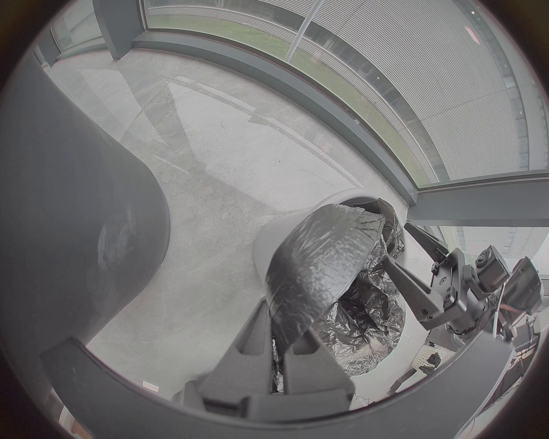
Is the surface at column 153, row 319 in excess of 50 cm from the lens?
=> no
Straight-line distance, the surface at column 173, row 148 to the surface at column 405, row 207?
=> 85.6 cm
Need to know the nearer one: the surface at column 405, row 207 or the surface at column 223, row 241.
=> the surface at column 223, row 241
For this image, determine the depth of the surface at column 271, row 144.
=> 34.4 cm
